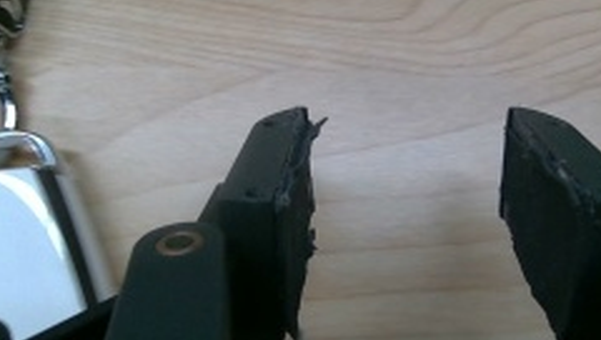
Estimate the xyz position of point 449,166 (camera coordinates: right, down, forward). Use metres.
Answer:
(0.036, -0.001, 0.127)

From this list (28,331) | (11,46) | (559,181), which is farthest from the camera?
(11,46)

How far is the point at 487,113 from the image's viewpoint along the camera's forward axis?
0.128 metres

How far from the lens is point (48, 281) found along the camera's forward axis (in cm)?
12.0

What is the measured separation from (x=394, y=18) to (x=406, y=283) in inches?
2.57

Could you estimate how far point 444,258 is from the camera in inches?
4.84

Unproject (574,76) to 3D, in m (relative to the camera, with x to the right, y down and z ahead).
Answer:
(0.069, -0.023, 0.128)

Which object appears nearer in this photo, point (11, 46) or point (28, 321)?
point (28, 321)

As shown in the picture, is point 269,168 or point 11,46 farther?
point 11,46

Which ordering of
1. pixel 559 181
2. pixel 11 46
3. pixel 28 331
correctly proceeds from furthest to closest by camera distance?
1. pixel 11 46
2. pixel 28 331
3. pixel 559 181

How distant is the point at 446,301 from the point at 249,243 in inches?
2.52

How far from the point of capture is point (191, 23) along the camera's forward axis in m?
0.139

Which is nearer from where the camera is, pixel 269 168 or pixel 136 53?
pixel 269 168

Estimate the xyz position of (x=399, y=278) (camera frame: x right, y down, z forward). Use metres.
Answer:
(0.023, 0.024, 0.123)

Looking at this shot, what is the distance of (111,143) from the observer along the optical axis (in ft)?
0.441

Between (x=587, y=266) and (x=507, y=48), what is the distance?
7.6 cm

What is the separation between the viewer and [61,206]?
122 mm

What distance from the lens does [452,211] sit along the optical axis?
12.5 cm

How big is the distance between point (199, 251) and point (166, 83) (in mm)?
76

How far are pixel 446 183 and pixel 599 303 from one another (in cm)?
5.7

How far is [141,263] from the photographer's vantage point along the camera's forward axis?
0.068 m

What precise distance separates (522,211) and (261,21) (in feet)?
0.266

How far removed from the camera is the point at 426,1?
13.5 cm
